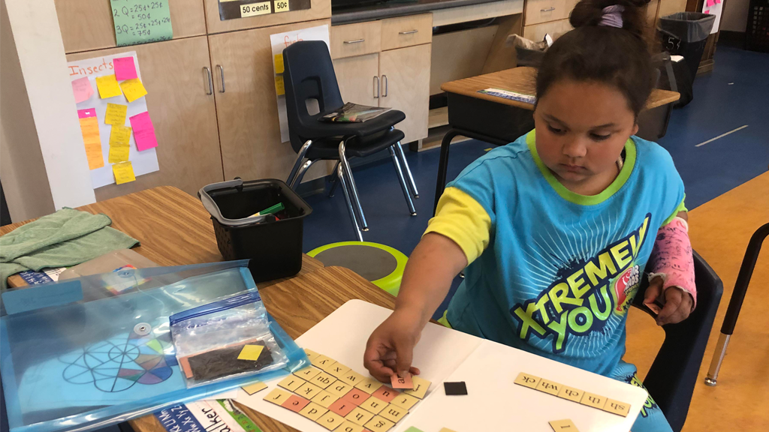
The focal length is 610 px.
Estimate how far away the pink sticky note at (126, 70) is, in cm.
228.3
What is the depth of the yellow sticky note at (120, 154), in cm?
238.3
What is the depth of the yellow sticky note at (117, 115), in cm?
232.4
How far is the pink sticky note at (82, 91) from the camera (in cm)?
219.3
